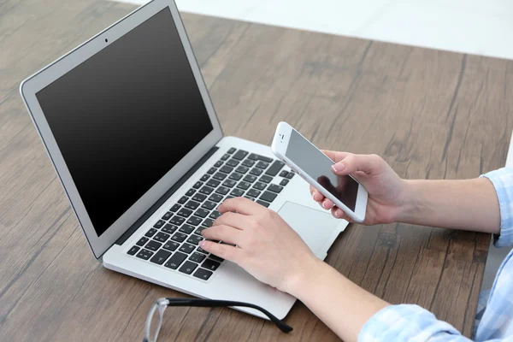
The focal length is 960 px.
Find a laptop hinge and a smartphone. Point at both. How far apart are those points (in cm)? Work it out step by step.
Laptop hinge: pixel (164, 197), depth ≈ 120.7 cm
Smartphone: pixel (319, 171), depth ≈ 111.8 cm
Difference in the image plane ≈ 19.2 cm
Depth difference = 120.7 - 111.8 = 8.9 cm
Total distance = sqrt(difference in the image plane^2 + depth difference^2) = sqrt(19.2^2 + 8.9^2) = 21.2 cm
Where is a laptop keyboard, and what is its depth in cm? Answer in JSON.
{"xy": [203, 212], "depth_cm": 118.0}
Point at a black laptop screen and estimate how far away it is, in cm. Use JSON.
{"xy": [126, 118], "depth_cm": 116.9}
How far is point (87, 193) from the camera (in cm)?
110.3
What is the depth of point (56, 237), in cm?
117.2
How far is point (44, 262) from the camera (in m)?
1.137
